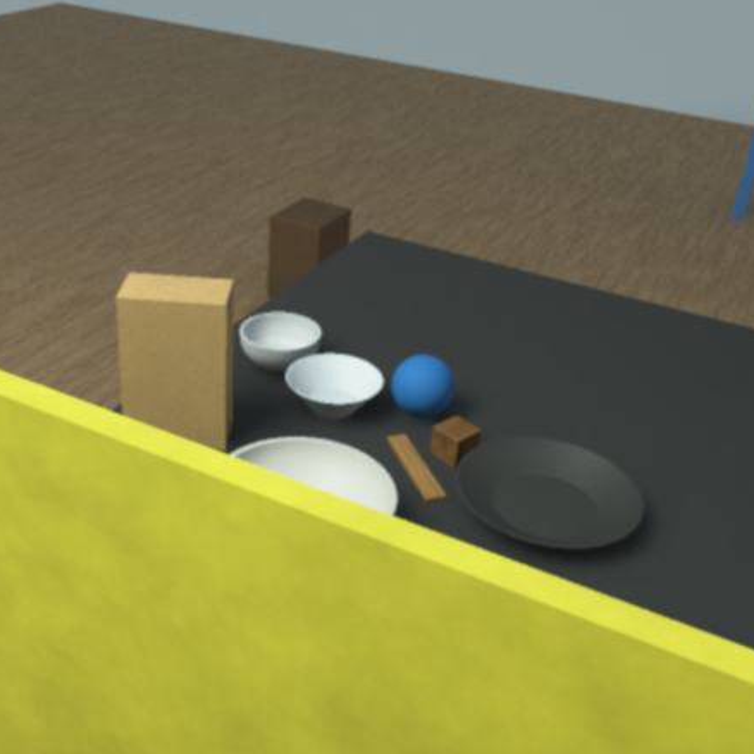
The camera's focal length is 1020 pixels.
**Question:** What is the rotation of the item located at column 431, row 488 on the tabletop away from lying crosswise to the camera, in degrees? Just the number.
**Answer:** 70

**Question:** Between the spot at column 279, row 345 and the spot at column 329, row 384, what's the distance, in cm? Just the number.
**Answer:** 11

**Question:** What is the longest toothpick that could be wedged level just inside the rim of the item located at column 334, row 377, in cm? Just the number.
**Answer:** 10

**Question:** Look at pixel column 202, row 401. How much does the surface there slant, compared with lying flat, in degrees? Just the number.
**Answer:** 90

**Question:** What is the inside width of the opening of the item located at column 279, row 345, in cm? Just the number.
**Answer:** 9

